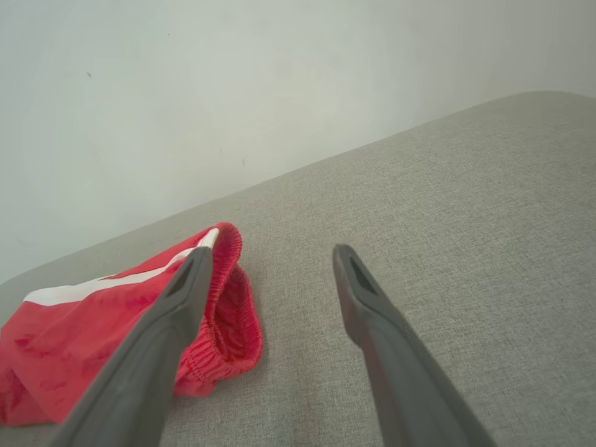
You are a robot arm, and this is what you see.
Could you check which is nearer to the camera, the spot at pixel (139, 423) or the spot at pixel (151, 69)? the spot at pixel (139, 423)
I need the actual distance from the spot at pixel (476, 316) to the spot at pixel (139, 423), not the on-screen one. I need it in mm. approximately 179mm
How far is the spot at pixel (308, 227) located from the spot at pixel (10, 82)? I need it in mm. approximately 650mm
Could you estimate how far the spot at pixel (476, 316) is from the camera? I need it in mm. approximately 173mm
